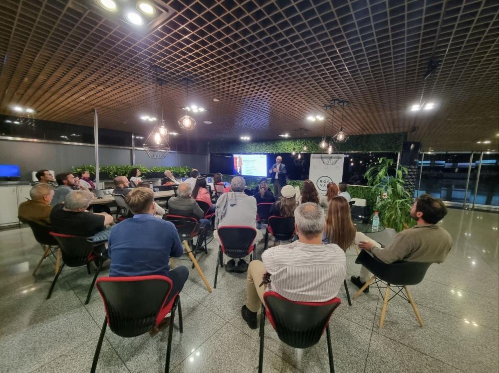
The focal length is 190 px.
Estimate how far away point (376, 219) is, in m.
3.168
